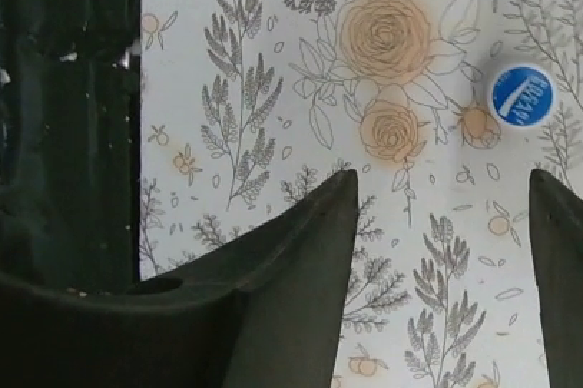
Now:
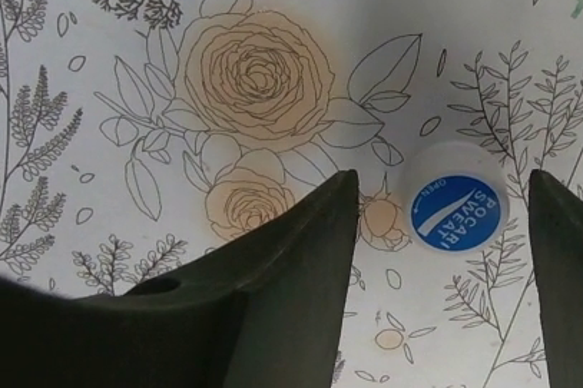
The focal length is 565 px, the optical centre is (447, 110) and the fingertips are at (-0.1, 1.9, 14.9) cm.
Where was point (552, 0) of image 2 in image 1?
out of view
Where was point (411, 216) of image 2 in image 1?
[493, 104]
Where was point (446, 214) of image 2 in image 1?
[515, 96]
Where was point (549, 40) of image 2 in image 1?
out of view
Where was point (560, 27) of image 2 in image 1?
out of view
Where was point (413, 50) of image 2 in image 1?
out of view
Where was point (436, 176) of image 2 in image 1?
[504, 72]
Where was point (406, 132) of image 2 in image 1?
[481, 55]
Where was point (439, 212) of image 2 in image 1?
[510, 96]
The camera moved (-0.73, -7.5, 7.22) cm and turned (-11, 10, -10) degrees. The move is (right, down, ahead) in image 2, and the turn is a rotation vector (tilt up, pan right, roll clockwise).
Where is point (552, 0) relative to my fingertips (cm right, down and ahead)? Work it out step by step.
In image 1: out of view, so can't triangulate
Depth ≈ 14.5 cm
Right of the camera = (x − centre x) × depth / focal length = (552 − 447) × 14.5 / 565 = 2.7 cm
Down from the camera = (y − centre y) × depth / focal length = (0 − 110) × 14.5 / 565 = -2.8 cm
From the fingertips = (right, down, depth) − fingertips = (2.7, -2.8, 14.5) − (-0.1, 1.9, 14.9) = (2.8, -4.7, -0.4) cm
Would the fingertips close on that exact spot? no
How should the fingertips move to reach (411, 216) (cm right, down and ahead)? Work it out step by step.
In image 1: (493, 104)
Lens distortion: small
Corrected for the turn = (493, 104) rotated by (11, -10, 10) degrees = (404, -6)
Parallax in y = -6 − 216 = -222 px
Pixels from centre = -6 − 110 = -116 px
Depth = (focal length × move down − pixels from centre × move ahead) / parallax = (565 × (-7.5) − (-116) × 7.22) / (-222) = (-4237.5 − (-837.52)) / (-222) = -3399.98 / (-222) = 15.3 cm
Right of the camera = (x − centre x) × depth / focal length = (411 − 447) × 15.3 / 565 = -1.0 cm
Down from the camera = (y − centre y) × depth / focal length = (216 − 110) × 15.3 / 565 = 2.9 cm
From the fingertips = (right, down, depth) − fingertips = (-1.0, 2.9, 15.3) − (-0.1, 1.9, 14.9) = (-0.9, 1.0, 0.4) cm
Would the fingertips close on that exact spot? yes
